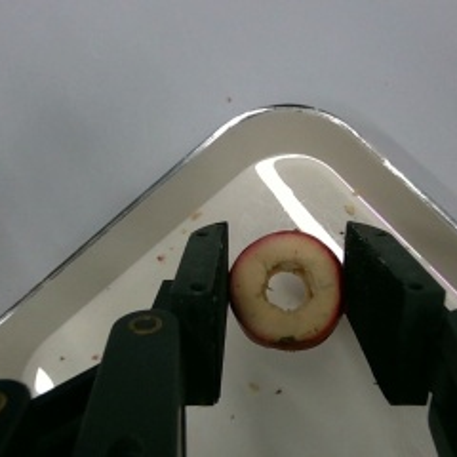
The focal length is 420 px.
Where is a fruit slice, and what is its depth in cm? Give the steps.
Position in the image: (282, 328)
Edges: (286, 231), (286, 349)
Size in the image = 349 - 231 = 118 px
True size ≈ 2.5 cm
Distance from the camera = focal length × true size / size in the image = 420 × 2.5 / 118 = 8.9 cm
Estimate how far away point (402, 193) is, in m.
0.117
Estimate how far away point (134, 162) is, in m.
0.155
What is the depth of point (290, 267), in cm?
9.2
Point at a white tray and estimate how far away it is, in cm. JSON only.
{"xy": [286, 172], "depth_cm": 13.9}
